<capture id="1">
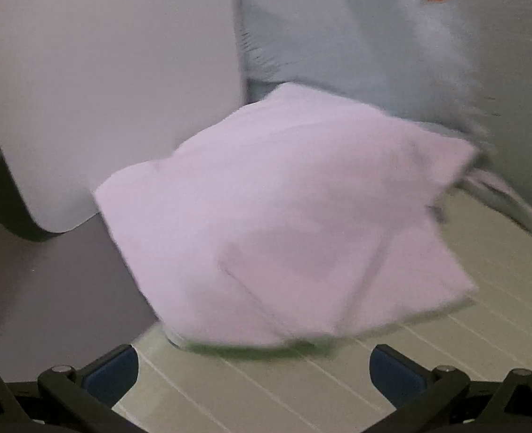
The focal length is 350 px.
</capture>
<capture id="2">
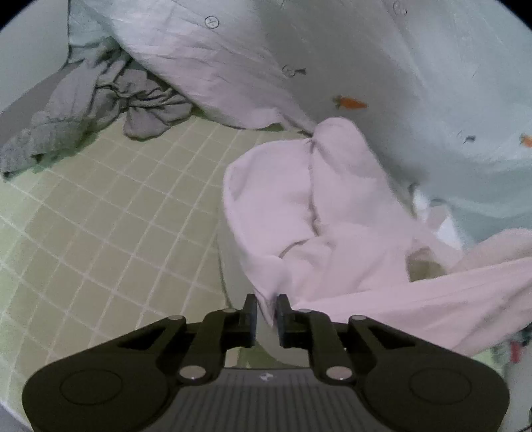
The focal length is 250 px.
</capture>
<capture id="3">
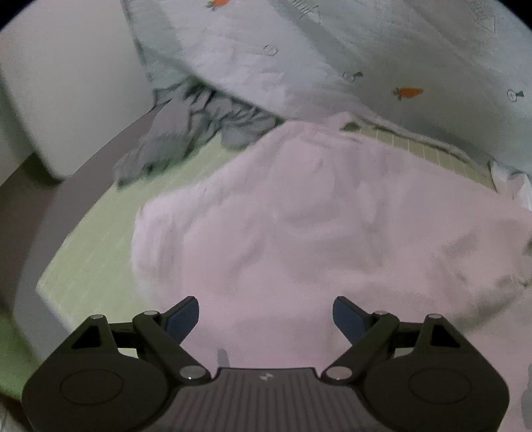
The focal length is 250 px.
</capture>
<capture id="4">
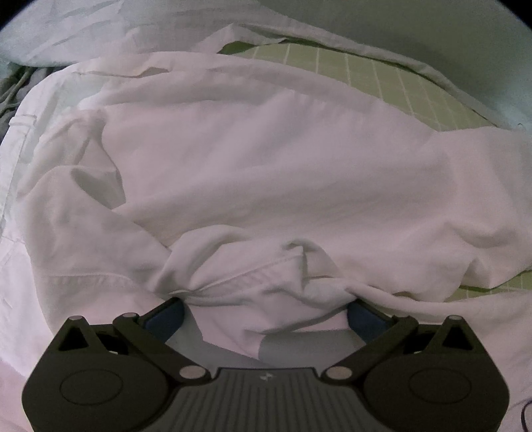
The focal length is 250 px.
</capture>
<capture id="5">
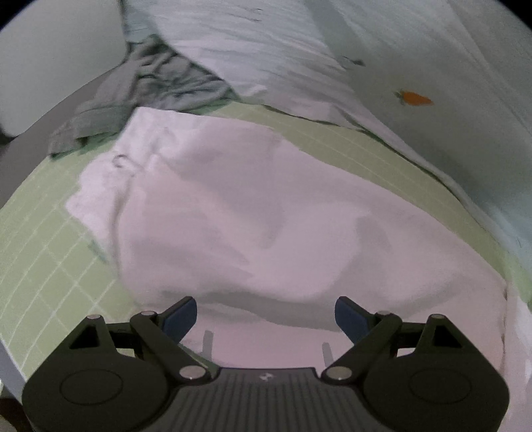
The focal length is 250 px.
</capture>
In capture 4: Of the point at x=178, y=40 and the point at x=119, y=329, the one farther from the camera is the point at x=178, y=40.
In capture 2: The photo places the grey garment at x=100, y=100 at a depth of 263 millimetres.
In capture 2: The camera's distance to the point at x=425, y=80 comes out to 340 millimetres.
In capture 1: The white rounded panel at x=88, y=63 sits 370 millimetres from the camera.
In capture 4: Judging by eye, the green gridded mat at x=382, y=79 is 251 millimetres from the camera.
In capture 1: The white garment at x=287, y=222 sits 357 millimetres from the camera.
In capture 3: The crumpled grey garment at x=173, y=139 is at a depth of 398 millimetres.
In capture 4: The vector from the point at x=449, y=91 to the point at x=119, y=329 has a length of 480 millimetres.
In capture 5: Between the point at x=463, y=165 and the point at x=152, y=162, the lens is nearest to the point at x=152, y=162.
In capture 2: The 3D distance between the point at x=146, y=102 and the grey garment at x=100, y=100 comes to 82 millimetres.
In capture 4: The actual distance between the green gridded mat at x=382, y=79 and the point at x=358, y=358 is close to 330 millimetres.
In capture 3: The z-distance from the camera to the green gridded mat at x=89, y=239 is 336 millimetres.
